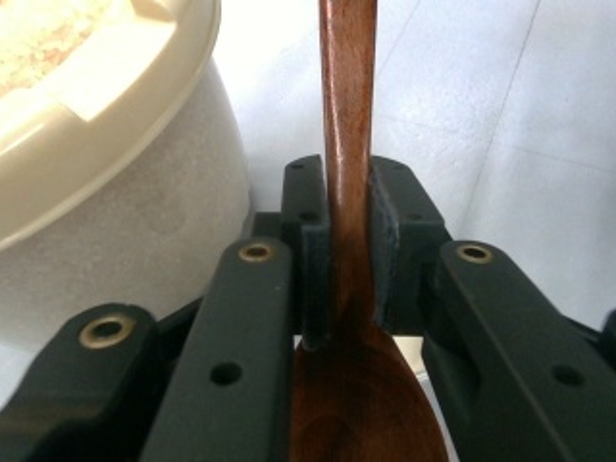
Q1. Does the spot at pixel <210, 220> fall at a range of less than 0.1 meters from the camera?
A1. no

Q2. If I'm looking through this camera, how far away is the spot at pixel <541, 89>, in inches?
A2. I'd say 11.3 inches.

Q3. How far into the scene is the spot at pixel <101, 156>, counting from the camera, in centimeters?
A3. I'd say 11.5 centimeters.

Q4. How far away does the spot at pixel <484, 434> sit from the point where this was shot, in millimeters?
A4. Looks like 63 millimeters.

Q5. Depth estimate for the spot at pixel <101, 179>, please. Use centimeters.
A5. Close to 11.8 centimeters.

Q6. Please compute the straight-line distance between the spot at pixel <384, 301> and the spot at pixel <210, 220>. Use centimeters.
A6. Close to 11.8 centimeters.

